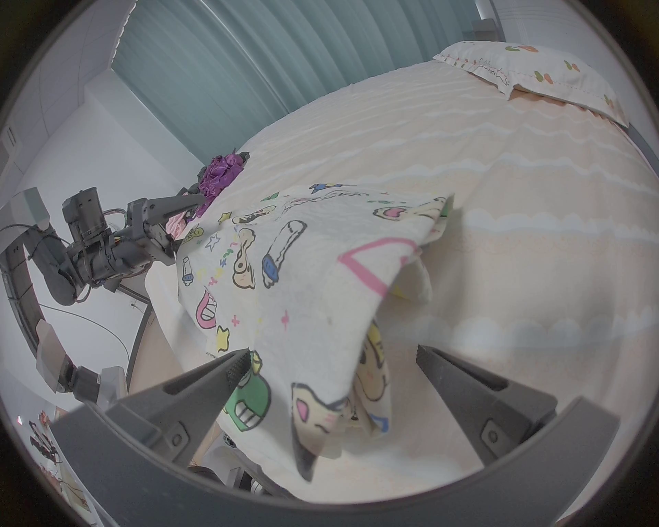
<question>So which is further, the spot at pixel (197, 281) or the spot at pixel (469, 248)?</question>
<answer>The spot at pixel (197, 281).</answer>
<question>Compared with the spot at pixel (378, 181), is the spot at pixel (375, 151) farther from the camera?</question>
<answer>Yes.</answer>
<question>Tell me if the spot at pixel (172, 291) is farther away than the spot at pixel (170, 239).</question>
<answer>Yes.</answer>
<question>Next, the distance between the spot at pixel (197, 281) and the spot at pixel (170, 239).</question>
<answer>12.9 cm.</answer>
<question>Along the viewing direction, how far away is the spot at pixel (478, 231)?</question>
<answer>10.0 cm.</answer>
